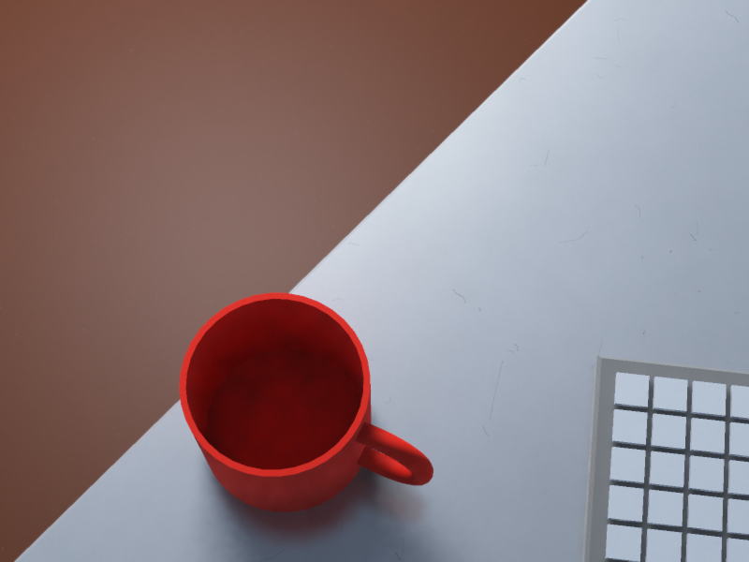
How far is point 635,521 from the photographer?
65.4 cm

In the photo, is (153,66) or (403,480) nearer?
(403,480)

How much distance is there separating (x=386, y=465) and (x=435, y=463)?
36 mm

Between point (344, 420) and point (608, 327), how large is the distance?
145mm

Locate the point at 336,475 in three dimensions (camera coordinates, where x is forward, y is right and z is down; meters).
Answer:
(0.639, -0.018, 0.091)

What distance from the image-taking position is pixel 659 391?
0.68m

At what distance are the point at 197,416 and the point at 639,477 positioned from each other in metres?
0.21

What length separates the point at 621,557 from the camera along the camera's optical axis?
2.124 ft

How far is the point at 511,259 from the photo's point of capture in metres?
0.72

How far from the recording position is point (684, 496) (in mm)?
660

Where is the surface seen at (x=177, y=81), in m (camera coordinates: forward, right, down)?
(1.607, -0.231, -0.235)

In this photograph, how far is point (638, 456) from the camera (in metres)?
0.66

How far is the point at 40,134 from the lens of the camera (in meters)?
1.58

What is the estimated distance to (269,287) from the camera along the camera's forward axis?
4.972 ft

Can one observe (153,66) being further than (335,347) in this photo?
Yes

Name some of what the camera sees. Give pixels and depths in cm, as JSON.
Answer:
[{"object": "mug", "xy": [287, 405], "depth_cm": 68.8}]

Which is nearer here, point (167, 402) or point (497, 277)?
point (497, 277)

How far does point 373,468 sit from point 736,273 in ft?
0.72
